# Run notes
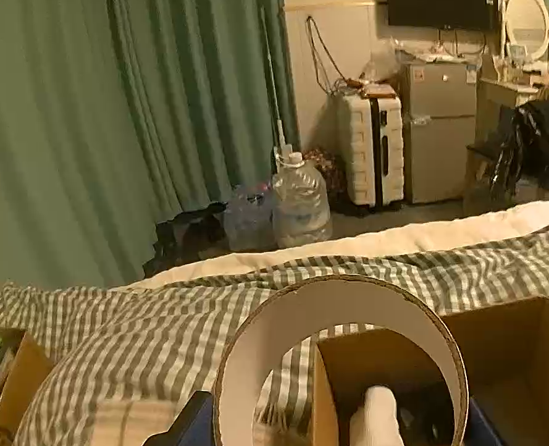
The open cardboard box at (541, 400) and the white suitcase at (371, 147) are 1.65 m apart.
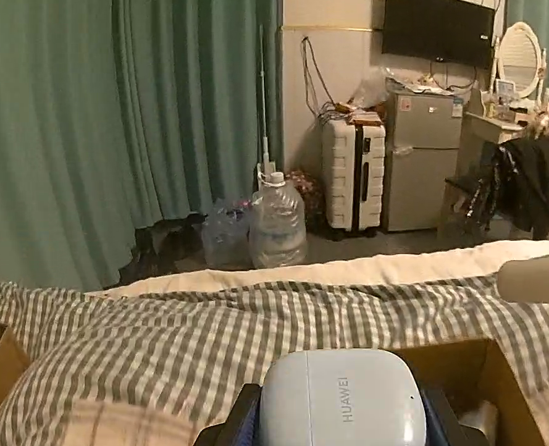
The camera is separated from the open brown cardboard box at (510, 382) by 0.26 m.
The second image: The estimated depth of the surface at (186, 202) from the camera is 2.35 m.
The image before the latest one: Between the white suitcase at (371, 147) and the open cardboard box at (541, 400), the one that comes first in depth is the open cardboard box.
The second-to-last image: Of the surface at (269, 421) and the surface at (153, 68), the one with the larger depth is the surface at (153, 68).
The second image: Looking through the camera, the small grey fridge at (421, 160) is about 1.89 m away.
